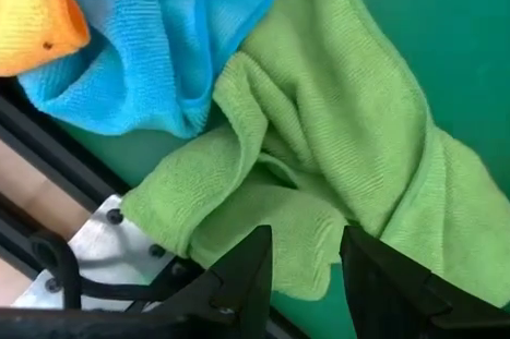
Along the camera's viewing axis, the loose green towel at (350,168) is 18.4 centimetres out.
Compared with the jaws, the loose green towel at (350,168) is off to the right.
